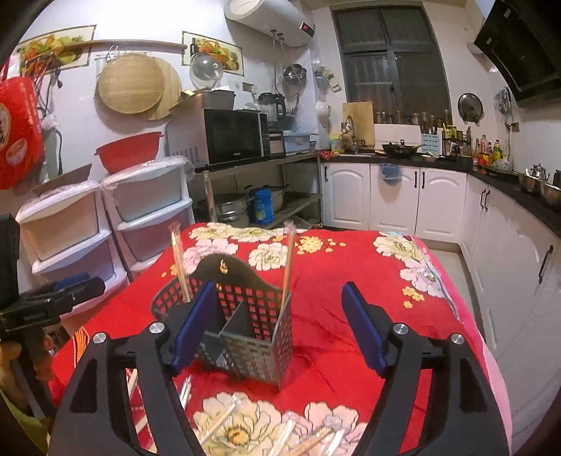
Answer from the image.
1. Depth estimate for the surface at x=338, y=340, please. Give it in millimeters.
The camera is 282 mm from the surface at x=338, y=340.
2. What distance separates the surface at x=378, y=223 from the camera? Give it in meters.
It's roughly 1.692 m from the lens.
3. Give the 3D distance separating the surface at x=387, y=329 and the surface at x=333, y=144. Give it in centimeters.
Best guess: 226.7 cm.
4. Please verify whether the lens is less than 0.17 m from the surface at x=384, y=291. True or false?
False
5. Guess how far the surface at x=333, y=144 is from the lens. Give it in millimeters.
About 2070 mm from the camera.
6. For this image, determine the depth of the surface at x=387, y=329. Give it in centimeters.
Close to 7.5 cm.
